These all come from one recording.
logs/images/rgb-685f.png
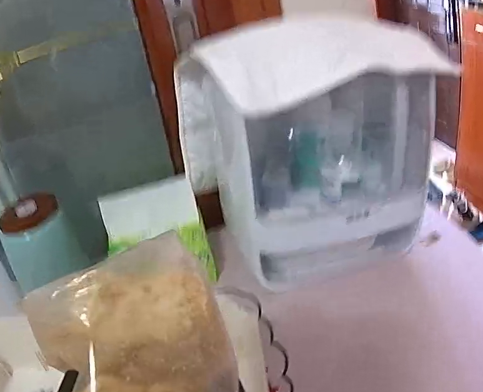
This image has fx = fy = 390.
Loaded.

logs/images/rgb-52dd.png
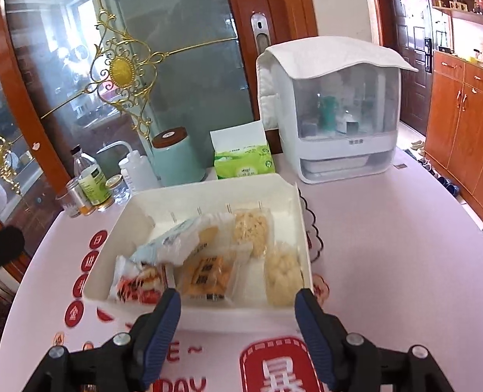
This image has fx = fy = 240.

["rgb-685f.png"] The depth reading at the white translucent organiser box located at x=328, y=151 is 41.2cm.
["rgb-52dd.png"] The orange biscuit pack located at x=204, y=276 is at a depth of 31.1cm.
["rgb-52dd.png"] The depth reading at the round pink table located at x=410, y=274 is 29.0cm.
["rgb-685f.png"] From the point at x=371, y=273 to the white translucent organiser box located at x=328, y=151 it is 18.2cm.
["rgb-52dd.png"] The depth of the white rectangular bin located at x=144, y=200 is 45.1cm.
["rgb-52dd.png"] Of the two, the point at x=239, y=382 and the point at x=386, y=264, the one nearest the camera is the point at x=239, y=382.
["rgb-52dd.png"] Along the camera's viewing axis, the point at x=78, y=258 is 45.8cm out.
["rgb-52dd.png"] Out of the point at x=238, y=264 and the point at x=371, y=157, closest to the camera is the point at x=238, y=264.
